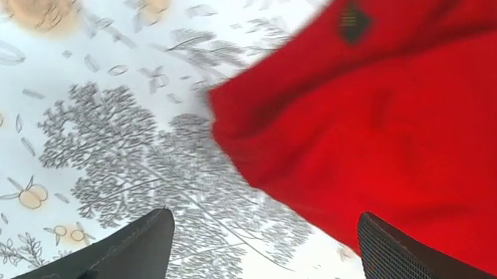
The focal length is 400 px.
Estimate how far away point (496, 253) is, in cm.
24.1
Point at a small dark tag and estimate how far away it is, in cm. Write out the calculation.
Pixel: (354, 23)
Opposite edges: (341, 34), (363, 12)
Apparent size = sqrt((363 - 341)^2 + (34 - 12)^2) = 31 px
Physical size: about 1.5 cm
Distance = focal length * physical size / apparent size = 400 * 1.5 / 31 = 19.4 cm
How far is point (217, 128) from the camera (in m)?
0.185
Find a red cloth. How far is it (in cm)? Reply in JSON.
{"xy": [446, 124], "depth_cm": 21.0}
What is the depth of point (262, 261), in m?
0.236
